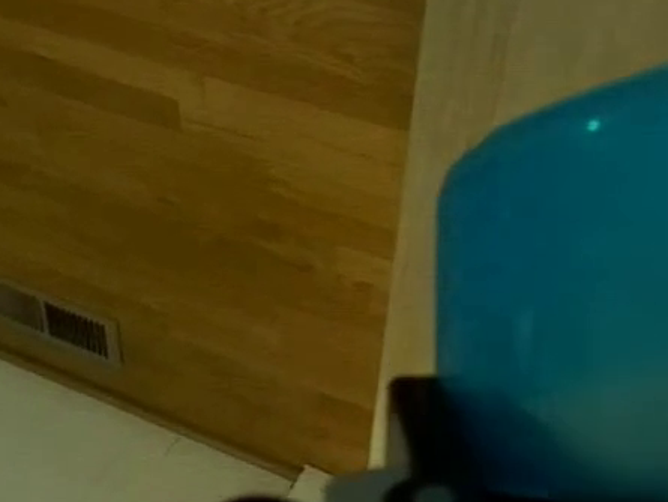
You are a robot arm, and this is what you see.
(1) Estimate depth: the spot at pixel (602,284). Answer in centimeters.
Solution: 12.5cm
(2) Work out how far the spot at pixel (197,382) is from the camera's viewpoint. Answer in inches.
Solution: 77.9in
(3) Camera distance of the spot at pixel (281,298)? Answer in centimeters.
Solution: 173.8cm
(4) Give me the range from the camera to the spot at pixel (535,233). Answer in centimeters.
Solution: 13.2cm
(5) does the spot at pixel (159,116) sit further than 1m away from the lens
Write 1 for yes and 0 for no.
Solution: 1
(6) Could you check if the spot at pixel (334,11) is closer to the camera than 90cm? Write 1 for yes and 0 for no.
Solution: 0
